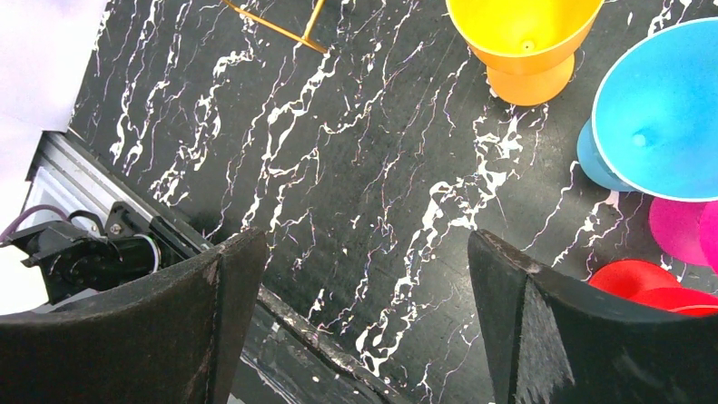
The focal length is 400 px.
**Question:** How far away is the blue bowl located at (680, 120) from the hand's fingertips (inches)? Tell me briefly.
**Answer:** Estimated at 9 in.

**Question:** Tell me how far the end effector's fingertips are from the pink disc located at (674, 215). (Unit: inches) Tell me briefly.
**Answer:** 11 in in a straight line.

